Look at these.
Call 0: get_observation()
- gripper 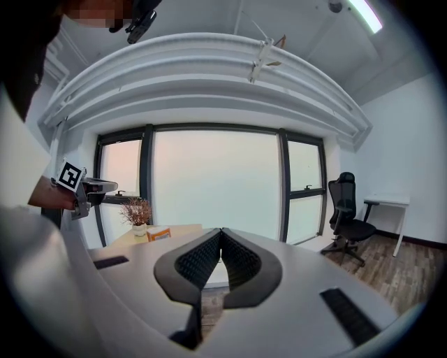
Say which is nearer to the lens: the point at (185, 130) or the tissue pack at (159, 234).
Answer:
The tissue pack at (159, 234).
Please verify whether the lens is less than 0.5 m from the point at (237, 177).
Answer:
No.
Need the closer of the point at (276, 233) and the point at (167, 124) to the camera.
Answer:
The point at (167, 124).
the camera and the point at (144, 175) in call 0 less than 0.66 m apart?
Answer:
No.
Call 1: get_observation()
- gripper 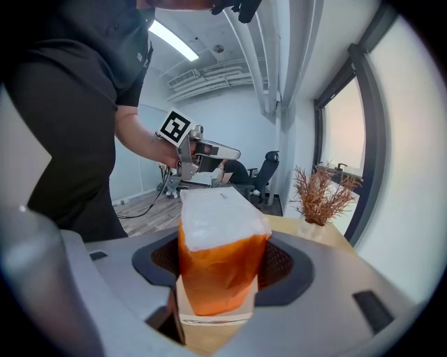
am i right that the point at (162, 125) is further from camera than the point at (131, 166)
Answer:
No.
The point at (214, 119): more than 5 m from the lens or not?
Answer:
No.
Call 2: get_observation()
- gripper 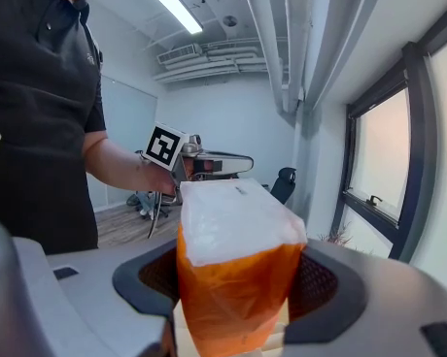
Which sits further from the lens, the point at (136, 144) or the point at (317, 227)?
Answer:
The point at (136, 144).
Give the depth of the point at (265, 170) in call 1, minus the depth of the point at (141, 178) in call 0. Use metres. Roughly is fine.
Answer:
0.58 m.
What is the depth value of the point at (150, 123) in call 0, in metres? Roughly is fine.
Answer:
0.99 m.
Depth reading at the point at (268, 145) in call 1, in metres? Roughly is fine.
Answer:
2.31 m.
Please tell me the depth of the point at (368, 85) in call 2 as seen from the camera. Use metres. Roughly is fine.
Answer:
0.60 m.
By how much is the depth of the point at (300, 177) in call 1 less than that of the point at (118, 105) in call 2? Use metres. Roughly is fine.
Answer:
1.99 m.
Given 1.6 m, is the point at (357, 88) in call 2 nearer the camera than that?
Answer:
Yes.
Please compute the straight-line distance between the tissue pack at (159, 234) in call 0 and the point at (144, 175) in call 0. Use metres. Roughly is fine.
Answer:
0.89 m.
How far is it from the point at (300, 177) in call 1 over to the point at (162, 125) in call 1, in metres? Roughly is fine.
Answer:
0.43 m.
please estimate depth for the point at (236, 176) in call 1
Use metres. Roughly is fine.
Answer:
1.50 m.
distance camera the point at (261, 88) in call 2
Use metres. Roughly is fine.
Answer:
2.34 m.
